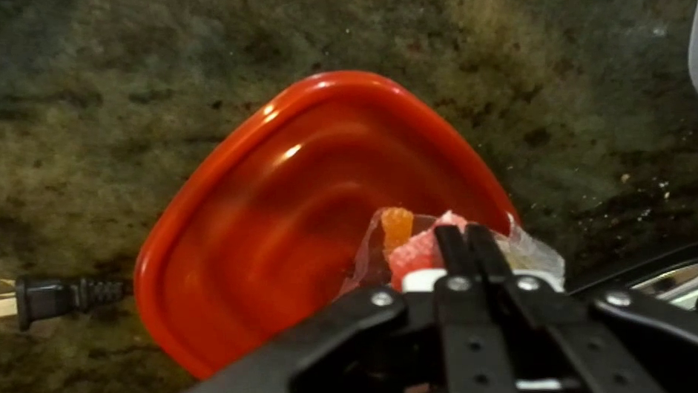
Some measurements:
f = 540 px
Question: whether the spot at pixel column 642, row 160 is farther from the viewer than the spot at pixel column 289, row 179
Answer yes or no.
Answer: Yes.

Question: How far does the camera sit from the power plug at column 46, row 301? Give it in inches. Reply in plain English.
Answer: 8.1 inches or so.

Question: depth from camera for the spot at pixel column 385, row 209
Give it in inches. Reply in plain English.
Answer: The spot at pixel column 385, row 209 sits about 9.2 inches away.

